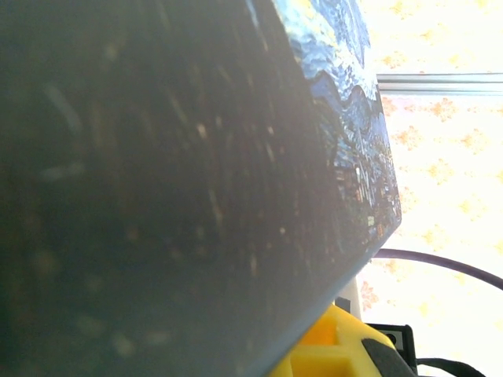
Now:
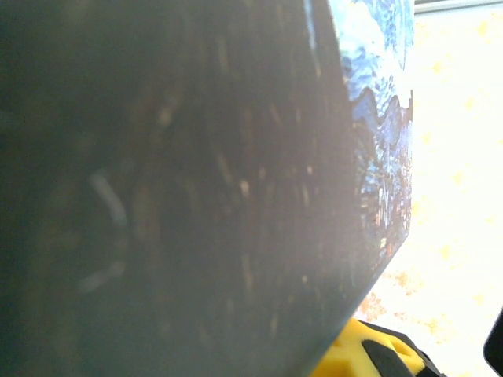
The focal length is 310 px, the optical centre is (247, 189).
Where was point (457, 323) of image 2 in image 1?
hidden
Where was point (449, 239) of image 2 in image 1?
[360, 283]
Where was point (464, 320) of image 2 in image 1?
hidden
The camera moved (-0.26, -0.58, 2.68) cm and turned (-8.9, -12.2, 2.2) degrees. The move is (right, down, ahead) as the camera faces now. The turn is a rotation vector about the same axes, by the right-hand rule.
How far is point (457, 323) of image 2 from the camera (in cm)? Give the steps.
In image 1: hidden, so can't triangulate
Depth by eye ≈ 55.3 cm
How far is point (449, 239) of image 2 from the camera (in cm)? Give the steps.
In image 1: (360, 283)
Lens distortion: small
Corrected for the turn = (360, 283) rotated by (8.9, 12.2, -2.2) degrees = (440, 234)
Shift in x = 440 − 449 = -9 px, too small to triangulate
Depth by eye ≈ 57.2 cm
